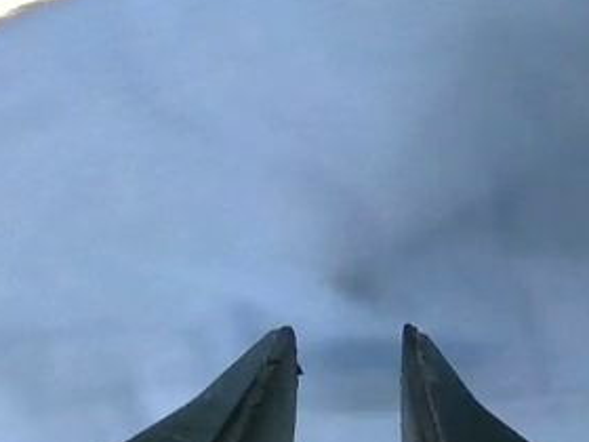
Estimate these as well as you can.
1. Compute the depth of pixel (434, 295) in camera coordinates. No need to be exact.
About 173 mm
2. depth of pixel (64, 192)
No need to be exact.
About 177 mm
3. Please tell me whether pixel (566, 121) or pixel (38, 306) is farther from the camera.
Pixel (38, 306)
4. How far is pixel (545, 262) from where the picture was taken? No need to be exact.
About 167 mm
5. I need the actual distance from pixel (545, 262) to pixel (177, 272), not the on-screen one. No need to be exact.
About 78 mm
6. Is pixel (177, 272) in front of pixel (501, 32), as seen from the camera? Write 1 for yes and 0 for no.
0
